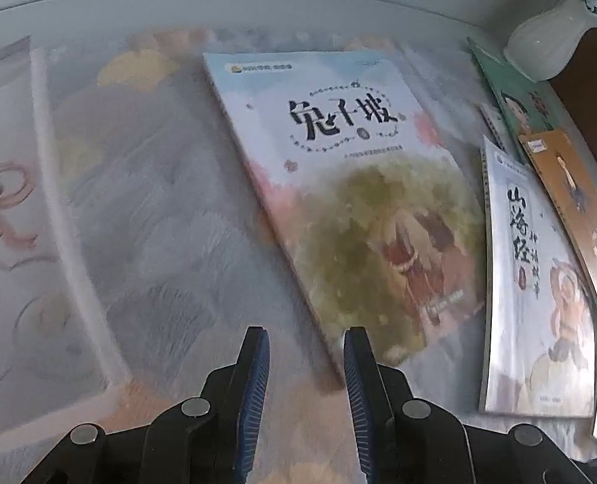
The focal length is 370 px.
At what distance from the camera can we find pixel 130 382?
13.8 centimetres

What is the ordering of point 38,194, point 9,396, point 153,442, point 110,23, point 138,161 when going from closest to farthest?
point 153,442 < point 9,396 < point 38,194 < point 138,161 < point 110,23

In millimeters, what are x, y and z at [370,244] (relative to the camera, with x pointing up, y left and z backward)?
(-1, -39, -204)

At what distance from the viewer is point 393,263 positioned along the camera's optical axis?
0.205 meters

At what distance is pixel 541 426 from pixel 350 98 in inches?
11.10

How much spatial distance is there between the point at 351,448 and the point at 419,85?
278 mm

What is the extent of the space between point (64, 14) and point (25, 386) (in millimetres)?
253

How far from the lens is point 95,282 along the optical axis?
0.148 m

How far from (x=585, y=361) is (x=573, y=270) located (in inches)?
3.29

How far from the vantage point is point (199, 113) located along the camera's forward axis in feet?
0.673

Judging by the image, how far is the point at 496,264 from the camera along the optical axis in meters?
0.228

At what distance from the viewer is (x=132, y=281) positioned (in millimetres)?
155

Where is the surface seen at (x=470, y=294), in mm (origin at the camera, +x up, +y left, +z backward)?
(-33, -109, -219)

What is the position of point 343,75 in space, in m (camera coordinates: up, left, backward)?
(0.125, -0.033, -0.260)

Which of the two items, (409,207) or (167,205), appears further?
(409,207)

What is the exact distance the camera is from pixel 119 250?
6.23 inches

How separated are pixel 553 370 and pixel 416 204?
0.545 ft

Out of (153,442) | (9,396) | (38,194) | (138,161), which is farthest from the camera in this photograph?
(138,161)

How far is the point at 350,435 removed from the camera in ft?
0.535

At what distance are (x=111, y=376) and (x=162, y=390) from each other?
0.075 ft

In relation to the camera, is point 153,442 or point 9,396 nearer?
point 153,442

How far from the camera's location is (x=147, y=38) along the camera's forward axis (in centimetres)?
21.6
